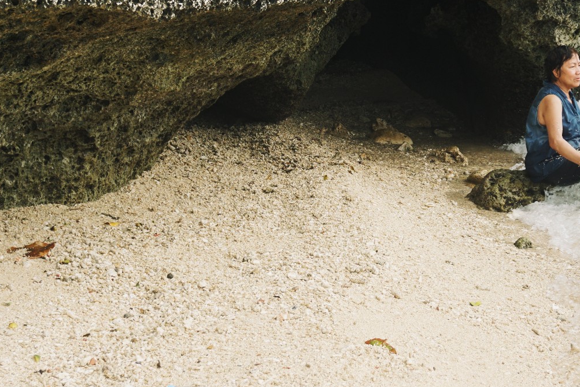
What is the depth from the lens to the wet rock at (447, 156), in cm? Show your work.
Edges: (430, 154), (467, 158)
True span across the view ≈ 30.2 cm
Apparent span = √((467 − 430)² + (158 − 154)²) = 37 px
Focal length ≈ 860 px
Depth = focal length × true span ÷ apparent span = 860 × 30.2 ÷ 37 = 701.9 cm
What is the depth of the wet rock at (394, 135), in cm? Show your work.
Edges: (372, 126), (409, 151)
True span across the view ≈ 37.4 cm
Apparent span = √((409 − 372)² + (151 − 126)²) = 45 px
Depth = focal length × true span ÷ apparent span = 860 × 37.4 ÷ 45 = 714.8 cm
